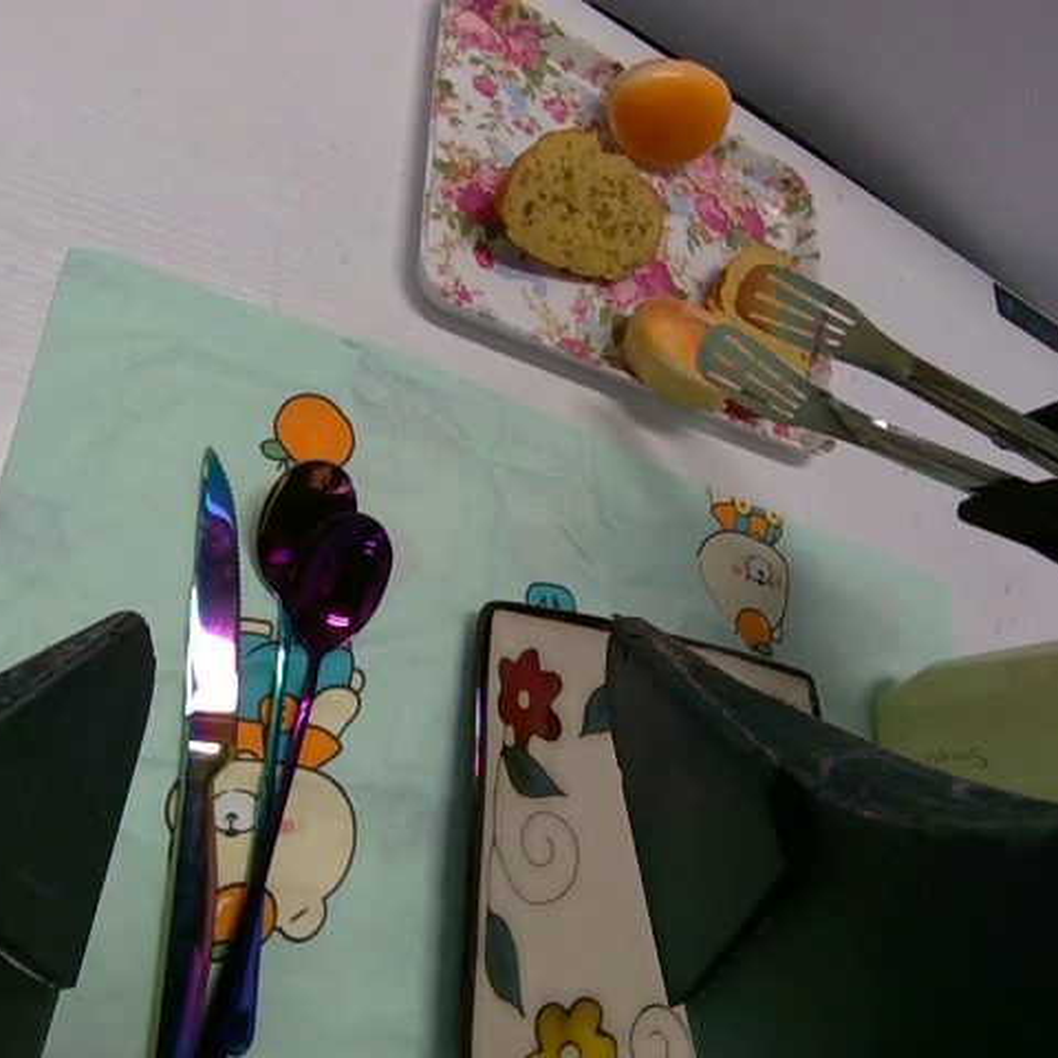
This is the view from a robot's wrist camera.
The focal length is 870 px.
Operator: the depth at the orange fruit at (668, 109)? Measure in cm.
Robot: around 47.9 cm
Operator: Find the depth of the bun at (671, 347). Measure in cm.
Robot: around 42.5 cm
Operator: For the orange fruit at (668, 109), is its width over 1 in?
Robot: yes
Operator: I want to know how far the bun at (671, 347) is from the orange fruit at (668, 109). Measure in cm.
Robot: around 15.6 cm
